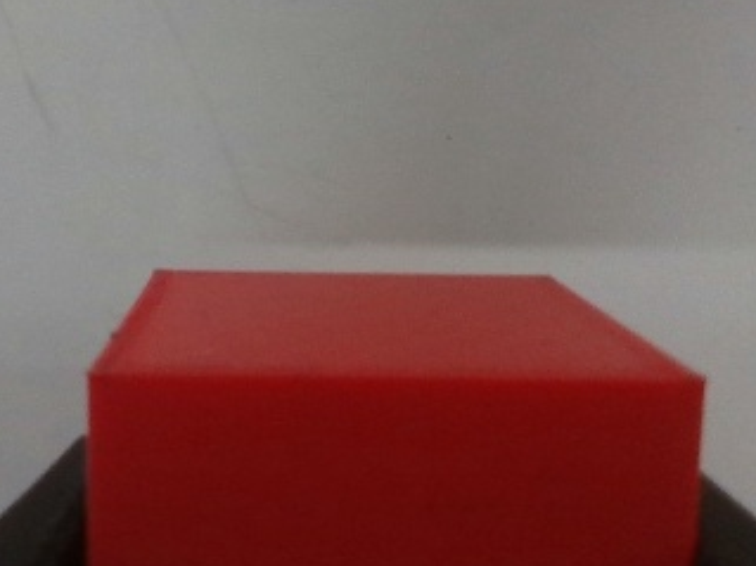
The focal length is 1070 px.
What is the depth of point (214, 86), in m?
0.181
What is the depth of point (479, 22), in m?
0.181
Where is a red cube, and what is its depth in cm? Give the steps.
Pixel: (392, 496)
Edge pixels: (88, 471), (697, 471)
Apparent size = 697 - 88 = 609 px
Physical size ≈ 5.4 cm
Depth = focal length * physical size / apparent size = 1070 * 5.4 / 609 = 9.5 cm
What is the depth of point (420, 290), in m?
0.137
